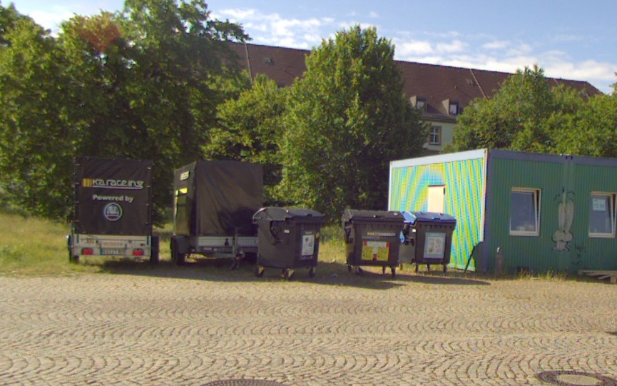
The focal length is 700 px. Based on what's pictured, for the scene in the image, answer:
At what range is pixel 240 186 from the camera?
54.0 feet

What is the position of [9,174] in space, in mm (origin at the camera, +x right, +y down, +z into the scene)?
(-13485, -752, 33224)

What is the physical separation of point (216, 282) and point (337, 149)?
28623mm

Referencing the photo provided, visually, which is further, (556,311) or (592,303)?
(592,303)

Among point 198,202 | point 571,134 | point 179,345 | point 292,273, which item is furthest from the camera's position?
point 571,134

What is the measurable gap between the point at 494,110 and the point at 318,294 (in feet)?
181

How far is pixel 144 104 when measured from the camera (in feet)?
107

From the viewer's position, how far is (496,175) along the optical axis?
1728 centimetres

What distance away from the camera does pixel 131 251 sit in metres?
15.5

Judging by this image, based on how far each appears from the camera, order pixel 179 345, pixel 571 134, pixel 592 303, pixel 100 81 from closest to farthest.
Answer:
pixel 179 345
pixel 592 303
pixel 100 81
pixel 571 134

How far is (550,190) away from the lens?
1775 centimetres

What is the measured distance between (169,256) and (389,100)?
89.0ft

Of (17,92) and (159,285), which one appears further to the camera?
(17,92)

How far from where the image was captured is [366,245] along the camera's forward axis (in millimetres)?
15593

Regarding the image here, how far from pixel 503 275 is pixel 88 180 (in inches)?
372

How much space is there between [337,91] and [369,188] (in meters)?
5.92

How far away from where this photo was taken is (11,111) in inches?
1320

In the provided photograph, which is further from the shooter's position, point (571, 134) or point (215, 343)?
point (571, 134)

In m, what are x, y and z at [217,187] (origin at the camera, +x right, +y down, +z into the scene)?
(-2.04, -0.11, 16.32)

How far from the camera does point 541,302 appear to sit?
1212 cm

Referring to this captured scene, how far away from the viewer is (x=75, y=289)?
475 inches

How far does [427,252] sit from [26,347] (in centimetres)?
1089

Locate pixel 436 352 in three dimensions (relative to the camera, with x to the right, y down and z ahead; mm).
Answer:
(1403, 1676, 7521)
